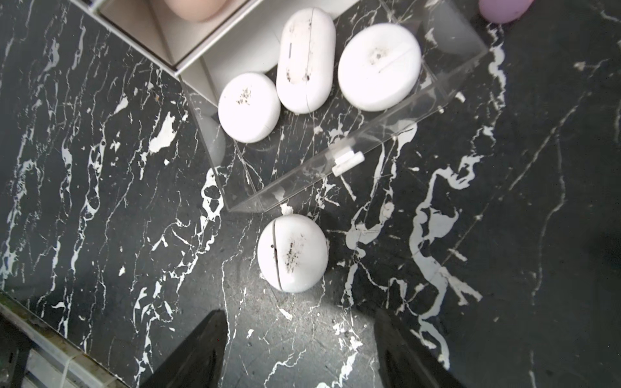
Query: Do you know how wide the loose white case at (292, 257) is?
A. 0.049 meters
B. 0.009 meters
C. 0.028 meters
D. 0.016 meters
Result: A. 0.049 meters
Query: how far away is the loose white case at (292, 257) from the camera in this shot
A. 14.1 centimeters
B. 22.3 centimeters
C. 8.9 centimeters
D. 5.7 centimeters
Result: A. 14.1 centimeters
